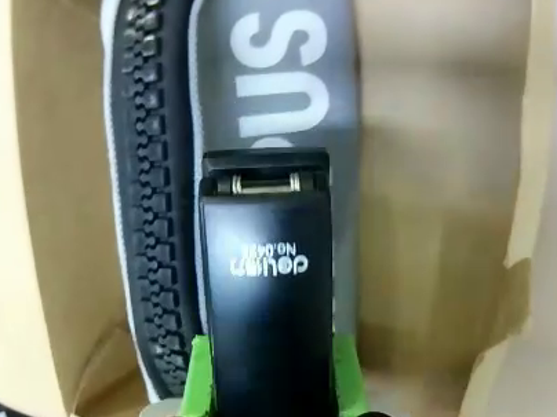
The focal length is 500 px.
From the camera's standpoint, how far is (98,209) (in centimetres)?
23.4

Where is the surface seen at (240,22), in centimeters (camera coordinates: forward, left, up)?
(17.1, 1.3, 6.7)

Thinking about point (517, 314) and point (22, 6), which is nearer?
point (517, 314)

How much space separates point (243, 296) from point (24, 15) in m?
0.152

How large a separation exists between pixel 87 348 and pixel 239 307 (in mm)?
169

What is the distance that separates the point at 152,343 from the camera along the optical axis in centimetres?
16.5

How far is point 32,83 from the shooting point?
18.7 centimetres

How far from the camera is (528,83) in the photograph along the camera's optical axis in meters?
0.117

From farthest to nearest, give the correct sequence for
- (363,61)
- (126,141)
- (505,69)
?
(363,61) > (505,69) > (126,141)

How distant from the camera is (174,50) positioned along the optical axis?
146mm

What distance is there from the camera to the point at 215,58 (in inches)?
6.63

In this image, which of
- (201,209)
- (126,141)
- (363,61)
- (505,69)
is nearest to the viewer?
(201,209)

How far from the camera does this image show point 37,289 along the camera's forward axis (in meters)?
0.207

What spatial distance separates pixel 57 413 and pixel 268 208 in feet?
0.651

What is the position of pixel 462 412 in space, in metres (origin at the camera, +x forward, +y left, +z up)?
(0.146, -0.061, -0.065)

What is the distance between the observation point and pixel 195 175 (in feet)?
0.497

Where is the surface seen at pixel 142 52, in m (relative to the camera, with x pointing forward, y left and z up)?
(0.146, 0.041, 0.049)

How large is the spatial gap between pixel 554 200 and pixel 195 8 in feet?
0.514

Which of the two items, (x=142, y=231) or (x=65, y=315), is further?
(x=65, y=315)

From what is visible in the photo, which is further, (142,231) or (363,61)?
(363,61)

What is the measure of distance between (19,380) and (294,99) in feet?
0.663

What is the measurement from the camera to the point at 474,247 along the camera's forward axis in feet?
0.676
